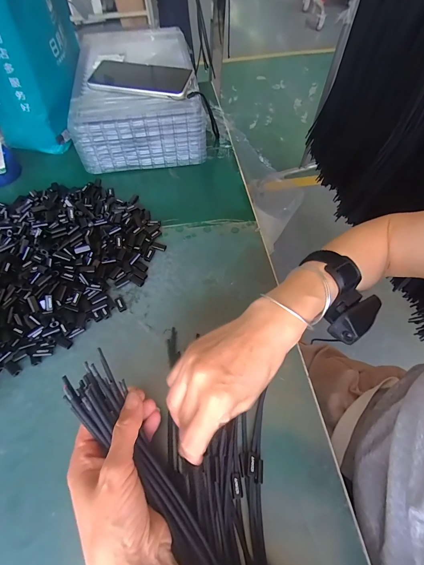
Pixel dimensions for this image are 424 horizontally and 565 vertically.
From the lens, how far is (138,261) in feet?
1.290

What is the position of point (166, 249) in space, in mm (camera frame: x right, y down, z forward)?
(-66, -47, 406)

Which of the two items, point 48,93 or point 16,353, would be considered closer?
point 16,353

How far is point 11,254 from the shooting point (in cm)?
35.9

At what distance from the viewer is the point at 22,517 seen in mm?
252

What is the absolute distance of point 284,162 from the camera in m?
1.915

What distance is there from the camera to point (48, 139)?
1.646 feet

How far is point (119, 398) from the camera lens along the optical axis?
0.250 metres

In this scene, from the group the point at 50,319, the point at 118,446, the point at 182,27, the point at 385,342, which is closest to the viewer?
the point at 118,446

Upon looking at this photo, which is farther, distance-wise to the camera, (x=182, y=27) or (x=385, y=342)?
(x=385, y=342)

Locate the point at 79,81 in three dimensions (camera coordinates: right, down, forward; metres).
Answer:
(-0.243, -0.367, 0.516)

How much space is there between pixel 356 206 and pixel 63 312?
78.1 cm

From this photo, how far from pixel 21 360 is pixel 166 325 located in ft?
0.555

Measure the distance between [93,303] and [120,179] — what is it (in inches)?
9.76

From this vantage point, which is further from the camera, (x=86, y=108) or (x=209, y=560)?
(x=86, y=108)

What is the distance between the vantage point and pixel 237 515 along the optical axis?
0.250 m

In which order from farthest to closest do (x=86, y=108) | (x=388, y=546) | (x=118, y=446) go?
(x=86, y=108), (x=388, y=546), (x=118, y=446)

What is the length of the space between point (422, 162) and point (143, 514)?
804mm

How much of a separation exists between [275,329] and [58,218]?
33.3 centimetres

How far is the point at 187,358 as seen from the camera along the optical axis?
9.58 inches

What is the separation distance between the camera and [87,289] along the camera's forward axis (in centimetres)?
35.7

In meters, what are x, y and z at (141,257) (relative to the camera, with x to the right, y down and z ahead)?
(-0.099, -0.035, 0.396)

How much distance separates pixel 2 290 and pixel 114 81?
461mm
